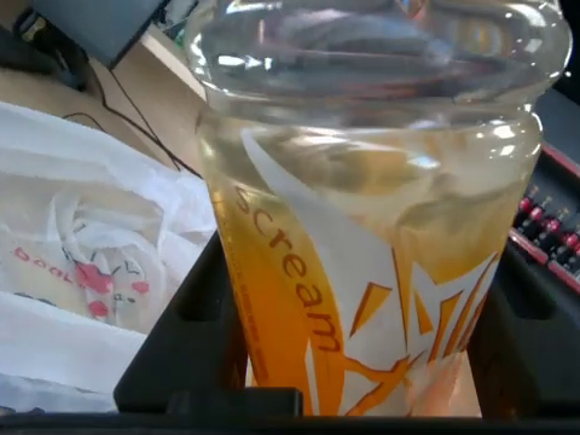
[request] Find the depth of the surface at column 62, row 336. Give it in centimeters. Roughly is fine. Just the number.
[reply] 26
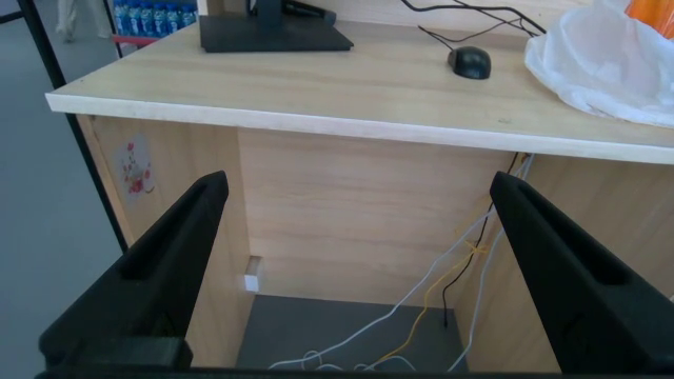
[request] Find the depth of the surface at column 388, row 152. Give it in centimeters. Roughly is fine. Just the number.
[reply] 94
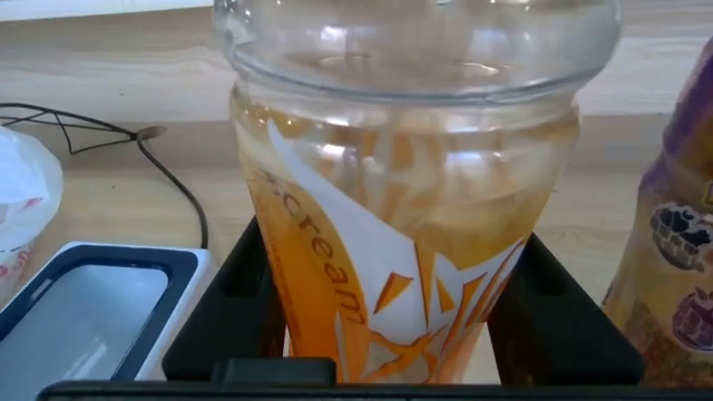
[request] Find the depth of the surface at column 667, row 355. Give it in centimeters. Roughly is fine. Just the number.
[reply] 10
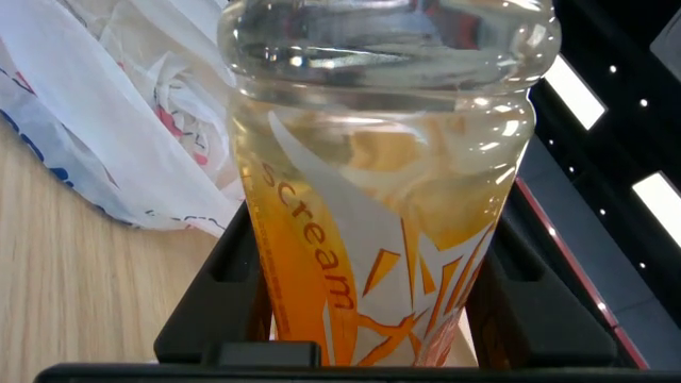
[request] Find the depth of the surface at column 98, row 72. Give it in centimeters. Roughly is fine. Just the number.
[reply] 20
